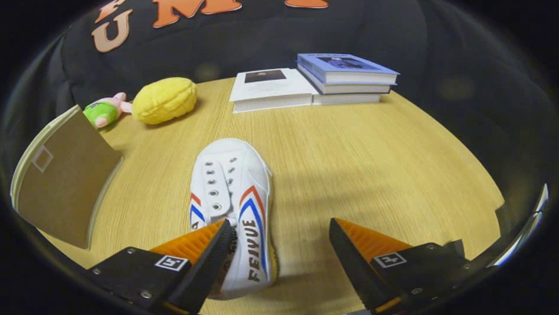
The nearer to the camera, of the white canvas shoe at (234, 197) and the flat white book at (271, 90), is the white canvas shoe.
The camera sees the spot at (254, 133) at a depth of 32.4 cm.
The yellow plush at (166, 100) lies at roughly 33.0 cm from the camera.
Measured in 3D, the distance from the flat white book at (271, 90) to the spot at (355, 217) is 33.6 cm.
